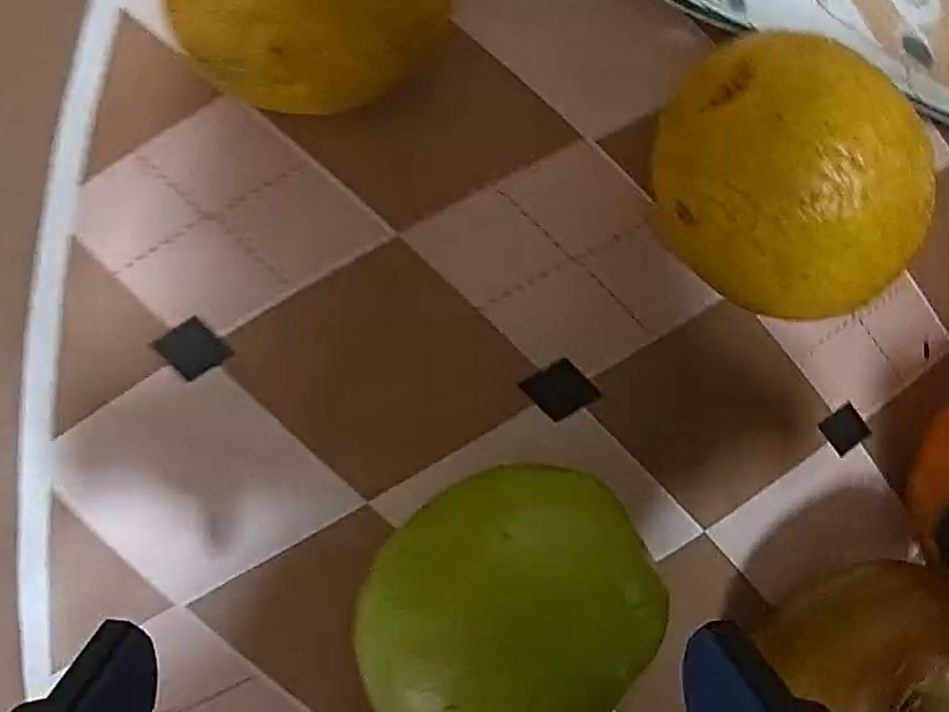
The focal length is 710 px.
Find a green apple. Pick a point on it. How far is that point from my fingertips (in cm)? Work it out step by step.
Where the fingertips would meet: at (414, 611), depth: about 13.1 cm
Green apple: at (510, 613), depth: about 11.4 cm
Forward = object depth - fingertip depth = 11.4 - 13.1 = -1.7 cm
Right of the fingertips: about 1.6 cm
Down from the fingertips: about -0.4 cm
Total distance = sqrt(forward^2 + right^2 + down^2) = sqrt((-1.7)^2 + 1.6^2 + (-0.4)^2) = 2.4 cm
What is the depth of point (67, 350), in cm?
15.1
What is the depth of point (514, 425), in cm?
16.0
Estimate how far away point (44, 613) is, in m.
0.156
